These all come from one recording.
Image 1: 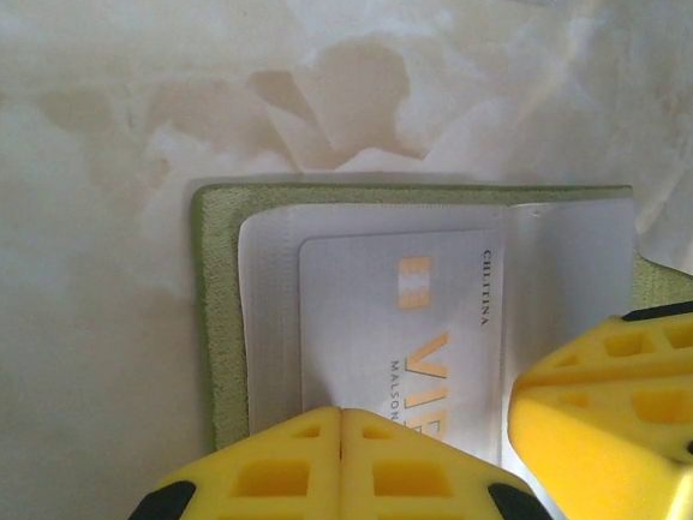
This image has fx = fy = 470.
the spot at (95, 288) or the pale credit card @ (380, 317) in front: The spot at (95, 288)
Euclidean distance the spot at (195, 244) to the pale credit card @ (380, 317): 0.043 m
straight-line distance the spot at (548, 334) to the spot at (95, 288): 0.123 m
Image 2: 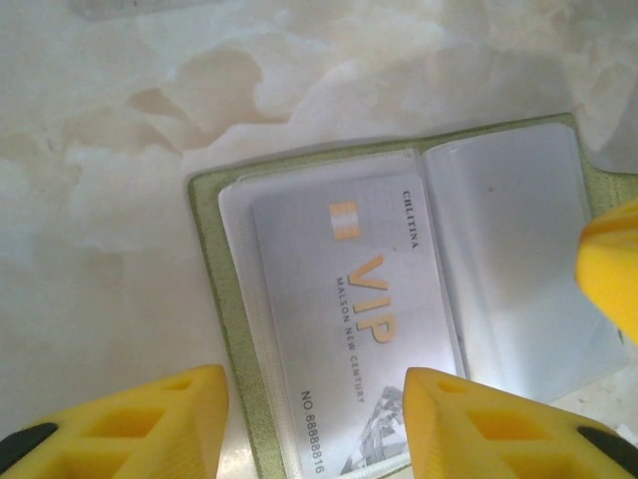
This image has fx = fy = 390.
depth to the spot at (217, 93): 0.119 m
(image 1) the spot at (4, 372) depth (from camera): 0.071 m
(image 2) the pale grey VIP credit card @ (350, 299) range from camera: 0.122 m
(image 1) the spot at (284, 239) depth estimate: 0.093 m
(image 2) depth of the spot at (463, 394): 0.076 m
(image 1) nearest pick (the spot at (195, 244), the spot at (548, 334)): The spot at (195, 244)
